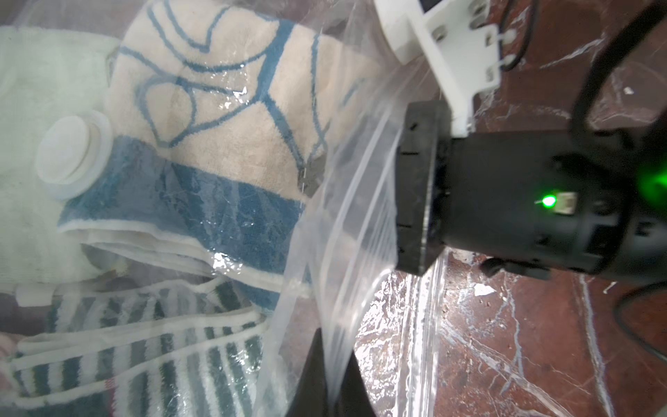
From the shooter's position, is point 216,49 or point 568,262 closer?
point 568,262

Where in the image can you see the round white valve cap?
(71, 155)

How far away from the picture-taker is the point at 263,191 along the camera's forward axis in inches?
6.26

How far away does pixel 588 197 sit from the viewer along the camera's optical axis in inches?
3.26

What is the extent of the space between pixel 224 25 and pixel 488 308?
0.896ft

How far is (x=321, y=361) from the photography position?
0.074m

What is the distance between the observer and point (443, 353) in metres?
0.182

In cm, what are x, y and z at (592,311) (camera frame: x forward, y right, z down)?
(18.1, 20.3, 7.7)

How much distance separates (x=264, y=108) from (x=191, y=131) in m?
0.052

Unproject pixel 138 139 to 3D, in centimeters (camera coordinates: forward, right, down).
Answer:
(15.1, -12.6, -4.1)

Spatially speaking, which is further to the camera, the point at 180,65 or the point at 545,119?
the point at 545,119

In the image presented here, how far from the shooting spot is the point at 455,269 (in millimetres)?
186

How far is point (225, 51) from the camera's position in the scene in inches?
6.16

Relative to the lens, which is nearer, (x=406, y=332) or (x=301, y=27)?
(x=301, y=27)

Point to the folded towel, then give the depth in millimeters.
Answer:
(217, 119), 156 millimeters

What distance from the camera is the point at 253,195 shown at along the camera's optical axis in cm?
15.8

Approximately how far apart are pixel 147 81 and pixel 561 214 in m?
0.233

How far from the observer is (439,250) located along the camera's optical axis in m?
0.109

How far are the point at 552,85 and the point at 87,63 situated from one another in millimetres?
360
